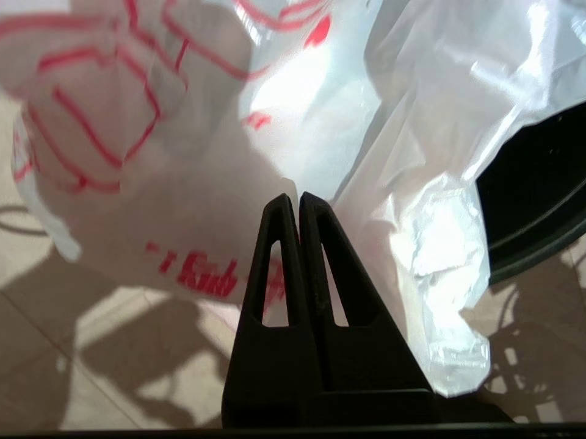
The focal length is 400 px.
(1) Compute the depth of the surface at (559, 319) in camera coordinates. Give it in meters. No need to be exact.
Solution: Roughly 0.64 meters.
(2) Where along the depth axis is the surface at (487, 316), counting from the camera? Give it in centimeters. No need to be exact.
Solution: Roughly 60 centimeters.
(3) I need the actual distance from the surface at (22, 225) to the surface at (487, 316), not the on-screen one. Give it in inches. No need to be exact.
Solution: Roughly 24 inches.
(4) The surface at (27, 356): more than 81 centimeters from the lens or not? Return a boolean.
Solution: False
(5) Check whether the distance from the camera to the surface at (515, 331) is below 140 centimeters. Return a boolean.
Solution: True
